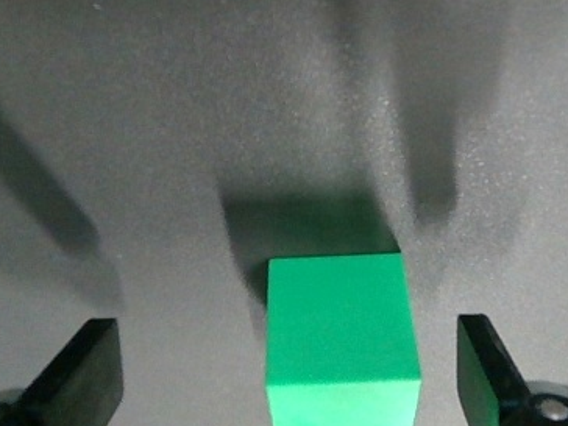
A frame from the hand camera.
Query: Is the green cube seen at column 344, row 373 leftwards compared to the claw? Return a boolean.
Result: false
